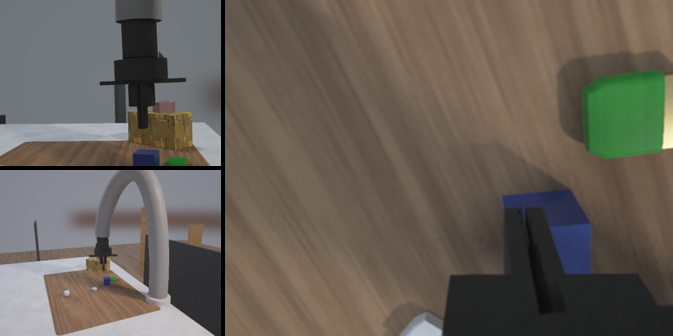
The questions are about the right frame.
Right now, the USB stick is 10.2 cm from the gripper tips.
In the plane normal to the approach direction, the tool must move to align with the plug by 4.7 cm to the right and 2.4 cm up.
The distance from the camera to the plug is 13.7 cm.
